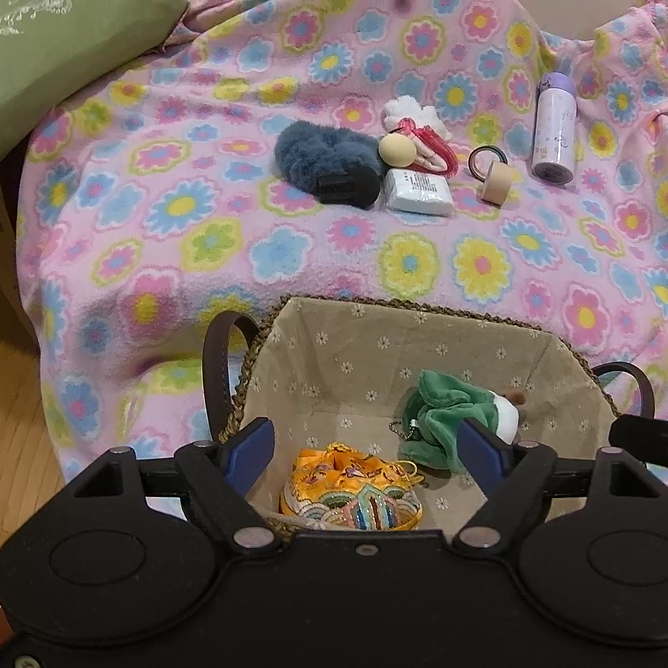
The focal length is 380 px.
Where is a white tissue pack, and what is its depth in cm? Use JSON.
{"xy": [419, 193], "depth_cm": 33.1}
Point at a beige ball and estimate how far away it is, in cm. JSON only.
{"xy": [394, 150], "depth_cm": 34.1}
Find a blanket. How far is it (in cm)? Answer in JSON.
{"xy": [519, 257], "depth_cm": 32.1}
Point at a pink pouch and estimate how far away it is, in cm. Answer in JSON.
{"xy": [432, 149], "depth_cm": 36.5}
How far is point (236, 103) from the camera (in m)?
0.423
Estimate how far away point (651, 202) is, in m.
0.389
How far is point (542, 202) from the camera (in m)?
0.424
